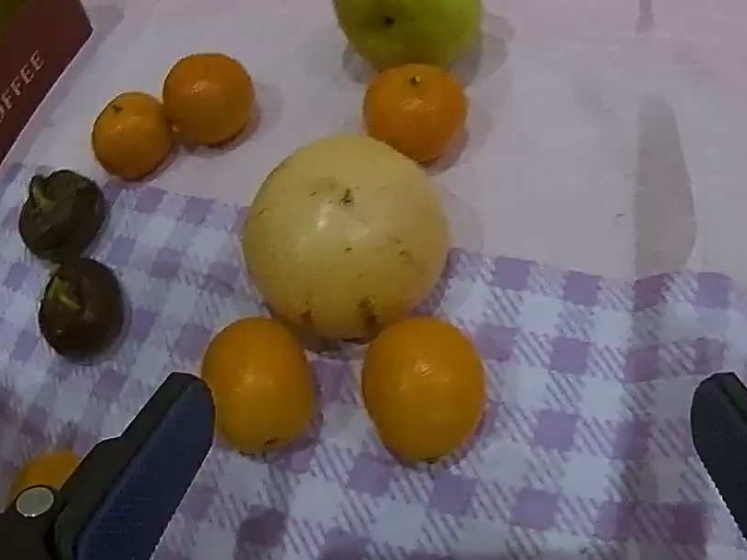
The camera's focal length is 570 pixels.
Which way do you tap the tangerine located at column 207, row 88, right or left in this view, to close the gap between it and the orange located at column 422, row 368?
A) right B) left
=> A)
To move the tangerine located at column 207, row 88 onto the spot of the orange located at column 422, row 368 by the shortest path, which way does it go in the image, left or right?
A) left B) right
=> B)
